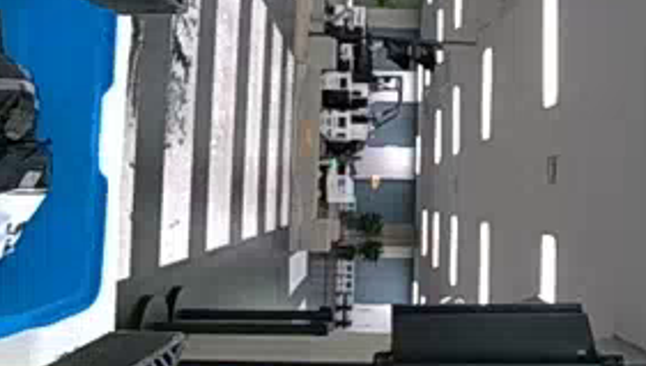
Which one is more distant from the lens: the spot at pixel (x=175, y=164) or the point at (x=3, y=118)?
the spot at pixel (x=175, y=164)

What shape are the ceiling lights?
The ceiling lights are long, thin strips.

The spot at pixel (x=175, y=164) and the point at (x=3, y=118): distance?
2.45 m

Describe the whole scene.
The photo is turned on its side and shows a large indoor space with rows of bright ceiling lights. A blue surface with dark and white items on it is at the left, beside a grey area with white stripes. White and black equipment and some green plants are in the background.

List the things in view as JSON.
["blue surface", "dark and white items", "white stripes", "ceiling lights", "green plants", "white and black equipment", "black panel"]

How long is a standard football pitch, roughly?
About 105 metres

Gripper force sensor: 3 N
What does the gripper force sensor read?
The gripper force sensor reads 3 N.

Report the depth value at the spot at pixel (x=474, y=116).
6.98 m

